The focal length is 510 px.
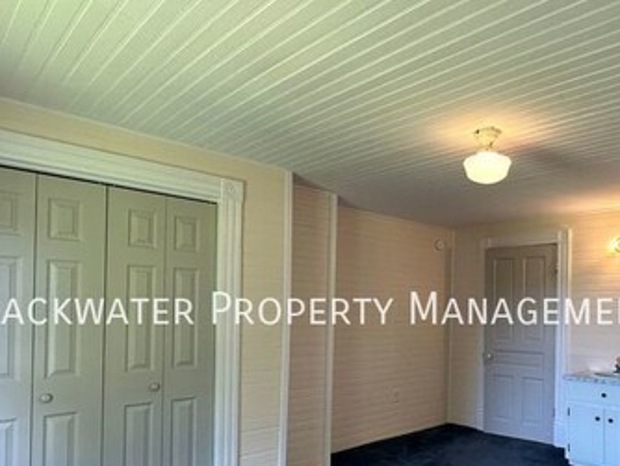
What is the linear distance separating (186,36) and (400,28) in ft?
2.72

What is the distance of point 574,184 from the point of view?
12.2ft

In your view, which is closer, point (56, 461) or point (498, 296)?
point (56, 461)

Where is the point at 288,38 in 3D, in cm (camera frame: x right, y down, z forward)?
(-5, -73, 214)

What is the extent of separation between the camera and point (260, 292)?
12.3 ft

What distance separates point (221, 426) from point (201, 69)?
2211mm

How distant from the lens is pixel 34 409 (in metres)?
2.96

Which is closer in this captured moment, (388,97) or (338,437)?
(388,97)

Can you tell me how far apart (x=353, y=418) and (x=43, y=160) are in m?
3.37

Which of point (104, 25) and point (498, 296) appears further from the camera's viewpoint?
point (498, 296)

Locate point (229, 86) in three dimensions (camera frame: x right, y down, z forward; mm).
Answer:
(-335, -664, 2657)

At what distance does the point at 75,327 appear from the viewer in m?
3.12

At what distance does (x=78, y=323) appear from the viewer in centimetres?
313

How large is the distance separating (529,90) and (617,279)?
3022 millimetres

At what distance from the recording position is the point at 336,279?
16.4 ft

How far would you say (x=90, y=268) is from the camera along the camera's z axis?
10.5 ft

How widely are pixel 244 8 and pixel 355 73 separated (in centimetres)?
56

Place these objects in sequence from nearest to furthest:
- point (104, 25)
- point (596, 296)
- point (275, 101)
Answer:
point (104, 25), point (275, 101), point (596, 296)

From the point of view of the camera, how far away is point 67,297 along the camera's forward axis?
312 cm

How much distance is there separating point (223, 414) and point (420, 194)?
2.36 metres

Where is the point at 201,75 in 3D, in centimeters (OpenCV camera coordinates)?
(-44, -68, 257)

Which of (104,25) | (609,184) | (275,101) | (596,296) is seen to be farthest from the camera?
(596,296)

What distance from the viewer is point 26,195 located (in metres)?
3.09
